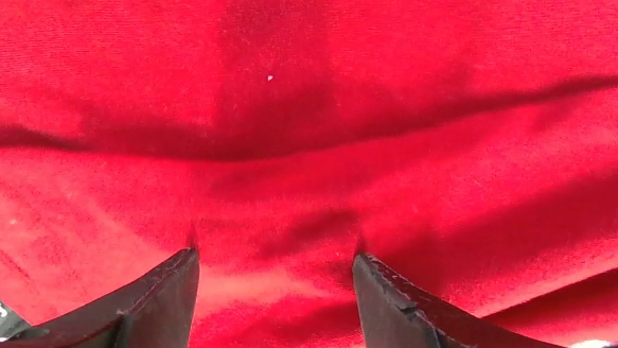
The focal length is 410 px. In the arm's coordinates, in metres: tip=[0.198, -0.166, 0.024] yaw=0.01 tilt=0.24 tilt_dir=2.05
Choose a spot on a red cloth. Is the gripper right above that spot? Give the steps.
Red cloth: pixel (287, 104)
Where the gripper would land: (276, 260)
Offset right in the picture: about 0.002 m
Offset up in the picture: about 0.054 m
Picture right, in the arm's axes = (cos(yaw), sin(yaw)) = (cos(0.01), sin(0.01)) = (1.000, 0.010)
Picture up, in the arm's axes = (-sin(yaw), cos(yaw)) = (-0.010, 1.000)
Move = offset right * picture right + offset up * picture up = 0.002 * (1.000, 0.010) + 0.054 * (-0.010, 1.000) = (0.001, 0.054) m
Goal = tip + move = (0.198, -0.166) + (0.001, 0.054) = (0.199, -0.112) m
Distance to move = sqrt(0.001^2 + 0.054^2) = 0.054 m
Lined up (within 0.02 m)? 0.054 >= 0.02, so no
